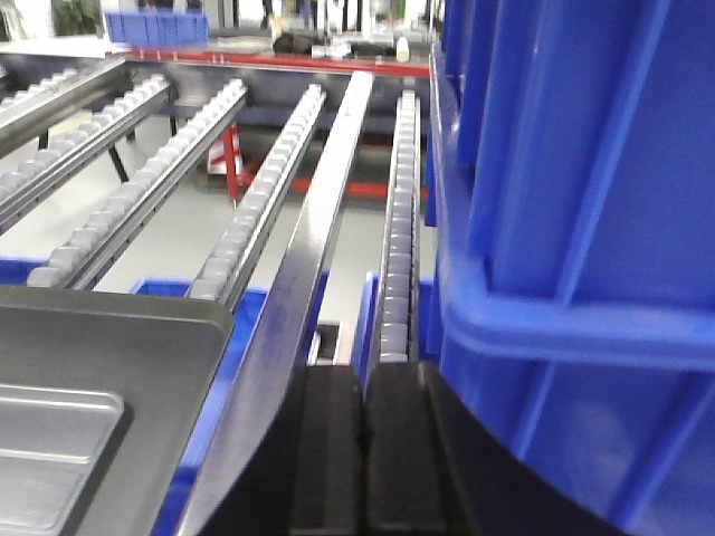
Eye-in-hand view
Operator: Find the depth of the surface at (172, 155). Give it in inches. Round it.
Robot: 30
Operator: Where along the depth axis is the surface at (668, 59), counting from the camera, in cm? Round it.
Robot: 17
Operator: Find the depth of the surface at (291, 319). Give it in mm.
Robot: 408
